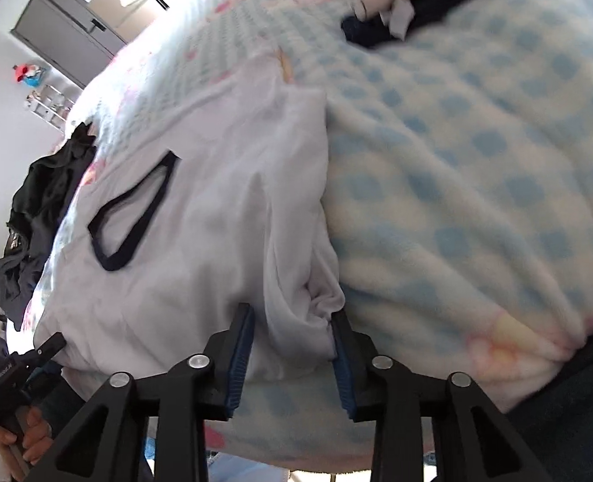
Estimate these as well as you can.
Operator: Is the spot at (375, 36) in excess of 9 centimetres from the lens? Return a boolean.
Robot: true
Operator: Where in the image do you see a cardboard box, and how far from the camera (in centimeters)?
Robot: I don't see the cardboard box anywhere in the frame.
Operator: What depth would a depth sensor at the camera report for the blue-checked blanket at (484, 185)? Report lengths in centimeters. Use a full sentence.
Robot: From where the picture was taken, the blue-checked blanket at (484, 185) is about 10.1 centimetres away.
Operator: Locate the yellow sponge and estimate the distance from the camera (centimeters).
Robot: I don't see any yellow sponge in this image.
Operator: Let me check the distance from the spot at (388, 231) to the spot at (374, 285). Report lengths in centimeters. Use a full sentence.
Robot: The segment joining the spot at (388, 231) and the spot at (374, 285) has a length of 2.5 centimetres.
